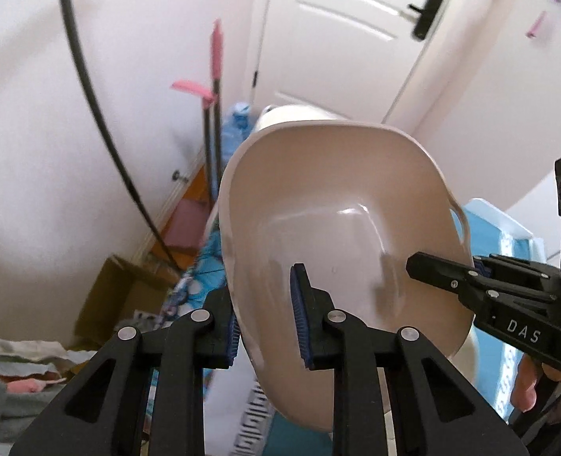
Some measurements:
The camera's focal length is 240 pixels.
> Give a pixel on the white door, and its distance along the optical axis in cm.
(348, 38), 73.6 cm
